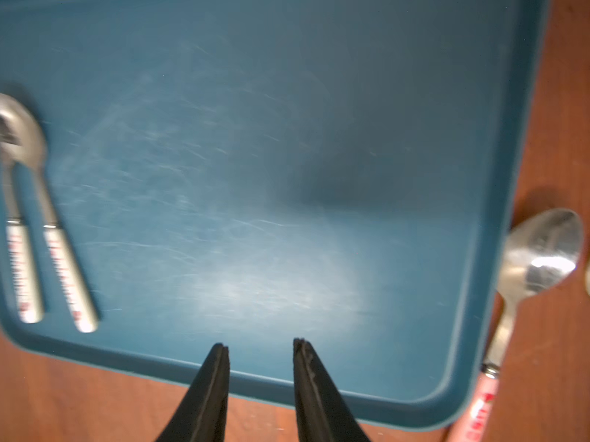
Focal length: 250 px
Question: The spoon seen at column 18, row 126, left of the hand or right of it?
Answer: Left.

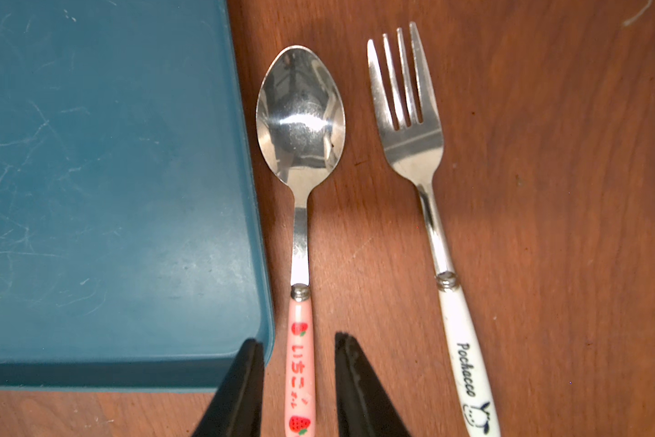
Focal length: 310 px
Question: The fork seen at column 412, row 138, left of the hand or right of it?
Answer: Right.

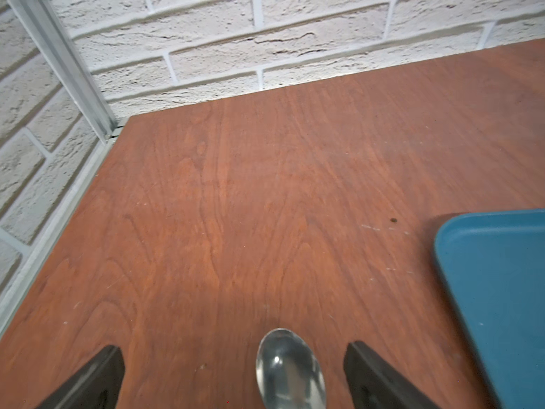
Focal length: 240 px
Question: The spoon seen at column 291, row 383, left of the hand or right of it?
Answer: Right.

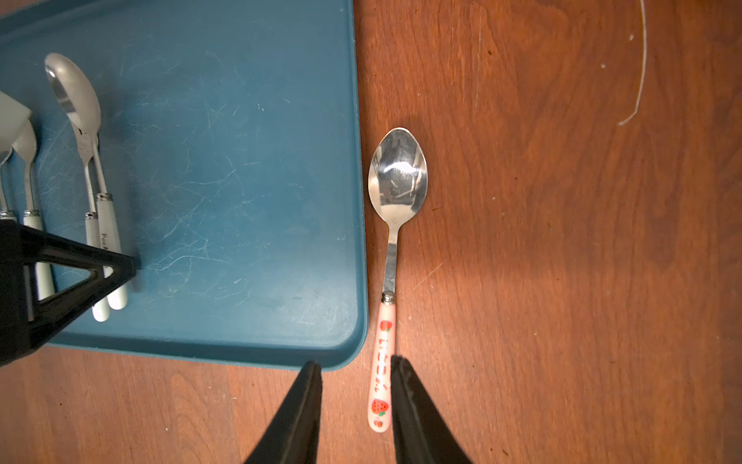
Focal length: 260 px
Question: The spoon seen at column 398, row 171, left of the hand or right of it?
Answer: Right.

